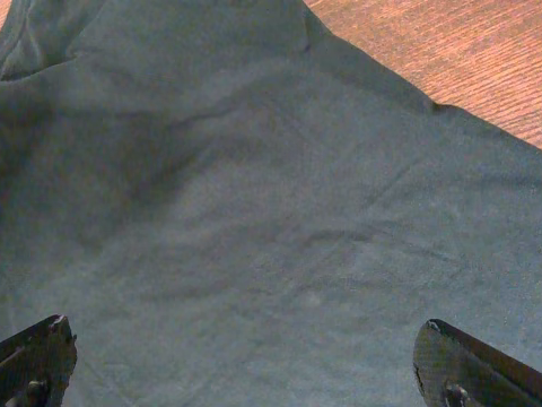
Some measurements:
Project the fingertip-to-T-shirt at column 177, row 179 vector onto the approach axis: how long is it?
(A) 1.26 metres
(B) 0.37 metres
(C) 0.20 metres
(D) 0.68 metres
C
In this picture, the T-shirt is left of the gripper or right?
(A) right
(B) left
B
